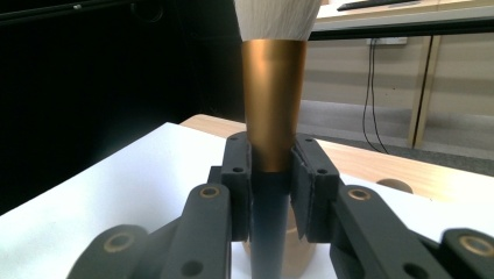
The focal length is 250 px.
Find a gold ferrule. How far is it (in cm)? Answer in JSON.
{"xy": [273, 57], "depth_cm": 7.1}
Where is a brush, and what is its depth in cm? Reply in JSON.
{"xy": [275, 20], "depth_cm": 7.0}
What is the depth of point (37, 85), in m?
0.98
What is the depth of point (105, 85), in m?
1.15
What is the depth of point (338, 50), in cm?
137.8
